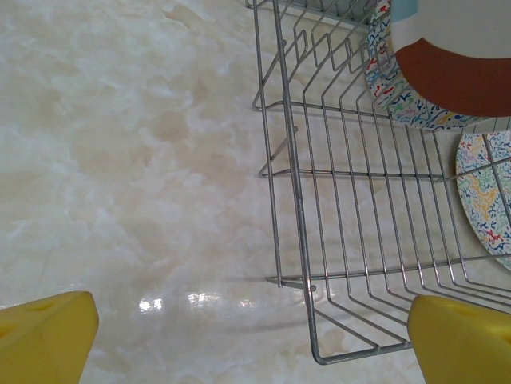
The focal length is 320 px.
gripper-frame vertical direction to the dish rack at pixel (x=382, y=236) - down
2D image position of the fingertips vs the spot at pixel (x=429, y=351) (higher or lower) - higher
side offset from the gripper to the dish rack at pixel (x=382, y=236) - right by 15.8 cm
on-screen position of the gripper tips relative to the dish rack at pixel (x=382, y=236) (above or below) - below
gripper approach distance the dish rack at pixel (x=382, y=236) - 25.2 cm
